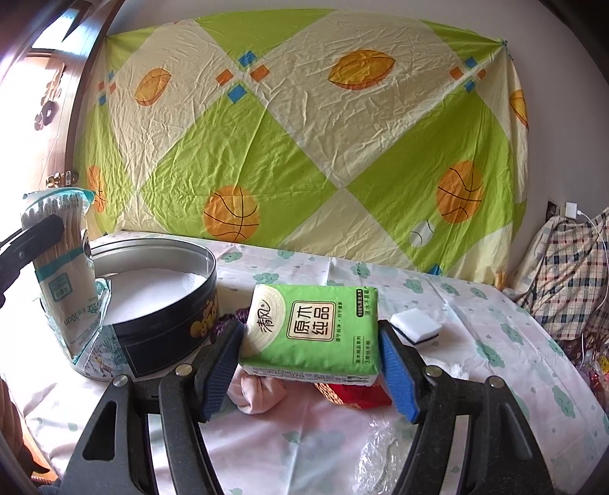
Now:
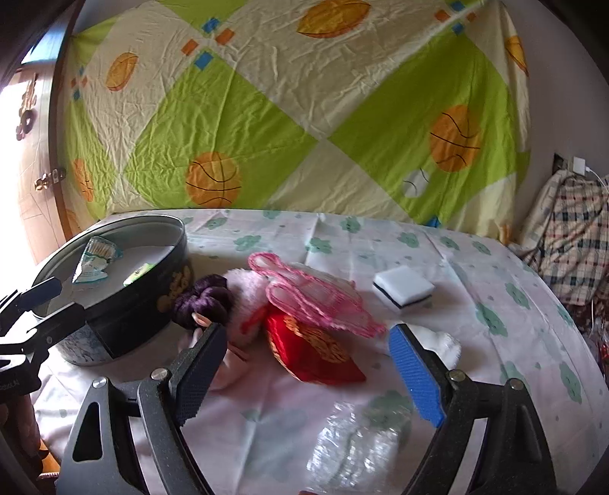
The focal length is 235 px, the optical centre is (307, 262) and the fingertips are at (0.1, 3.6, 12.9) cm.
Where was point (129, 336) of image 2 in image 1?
[157, 356]
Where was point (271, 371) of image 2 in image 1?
[307, 397]
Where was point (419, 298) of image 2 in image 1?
[430, 336]
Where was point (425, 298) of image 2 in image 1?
[434, 337]
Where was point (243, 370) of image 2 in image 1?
[282, 396]
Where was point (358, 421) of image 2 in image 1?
[394, 434]
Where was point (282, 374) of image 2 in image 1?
[318, 400]
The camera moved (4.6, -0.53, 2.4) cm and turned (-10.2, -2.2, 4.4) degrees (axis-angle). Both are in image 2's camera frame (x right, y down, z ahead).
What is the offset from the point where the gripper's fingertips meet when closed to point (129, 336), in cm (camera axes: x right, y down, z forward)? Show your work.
Match in image 1: (157, 356)
Lens distortion: too large to triangulate
Depth by eye ≈ 17.2 cm
Right of the camera ≈ -17.4 cm
Down from the camera ≈ 7.3 cm
Offset = (right, down, depth) - fingertips = (-17.4, 7.3, 17.2) - (0.1, 3.6, 12.9) = (-17.5, 3.7, 4.3) cm
If I closed now, would that point be between the fingertips? no
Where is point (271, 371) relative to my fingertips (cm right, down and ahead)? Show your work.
Match in image 1: (307, 397)
Lens distortion: too large to triangulate
Depth by eye ≈ 18.1 cm
Right of the camera ≈ -3.0 cm
Down from the camera ≈ 9.2 cm
Offset = (right, down, depth) - fingertips = (-3.0, 9.2, 18.1) - (0.1, 3.6, 12.9) = (-3.1, 5.6, 5.2) cm
If I closed now, would that point be between the fingertips? no
